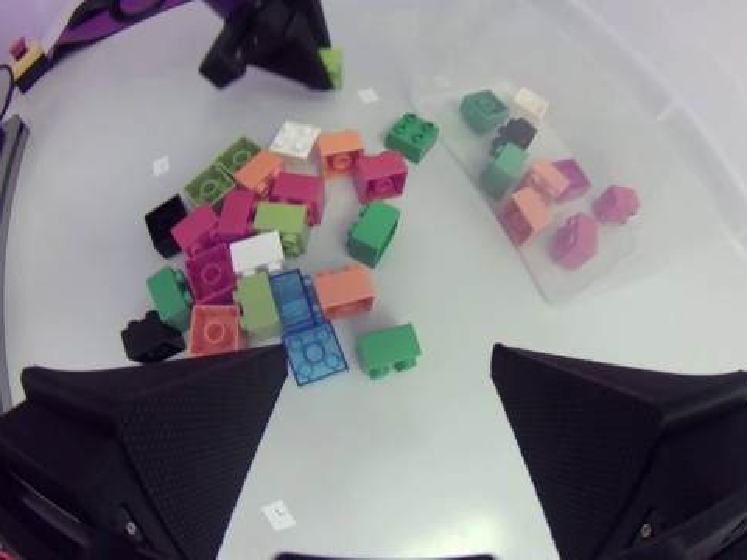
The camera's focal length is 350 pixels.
**Estimate the orange brick at pixel <343, 288>'s real width, not how big it looks in the image. Give it in inches. Leave out the unit.**
1.2

**Which one is more in the foreground, the green brick at pixel <413, 134> or the orange brick at pixel <343, 288>?**
orange brick

**Please estimate how far the translucent blue brick at pixel <316, 357> lies from the green brick at pixel <413, 134>. Give it in inches. Leave out the unit.**
7.0

**Looking at this photo, what's the depth of the translucent blue brick at pixel <316, 357>, in inches? Leave out the unit.**
7.6

